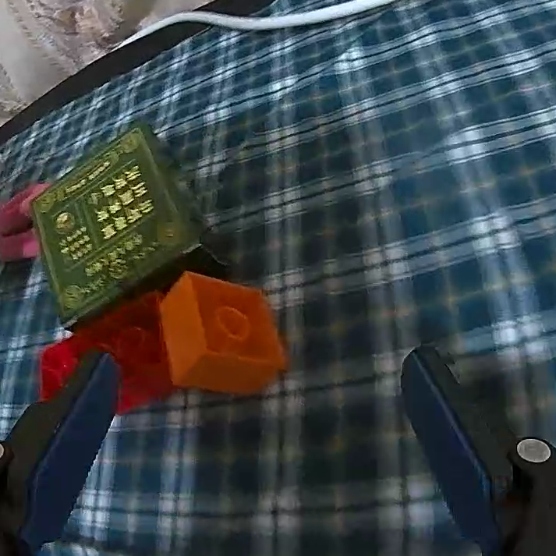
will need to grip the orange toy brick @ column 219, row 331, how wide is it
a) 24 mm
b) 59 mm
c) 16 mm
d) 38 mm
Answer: d) 38 mm
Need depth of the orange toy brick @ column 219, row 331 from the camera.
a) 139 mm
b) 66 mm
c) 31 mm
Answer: a) 139 mm
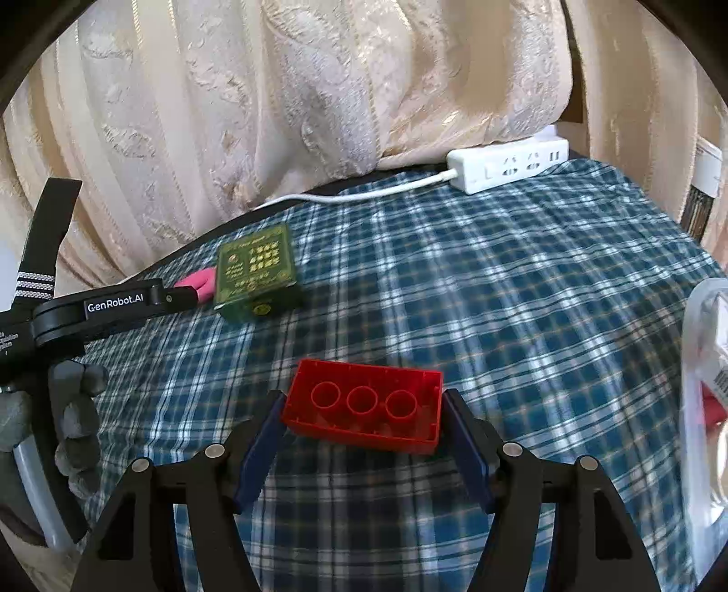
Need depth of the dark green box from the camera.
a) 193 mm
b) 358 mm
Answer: a) 193 mm
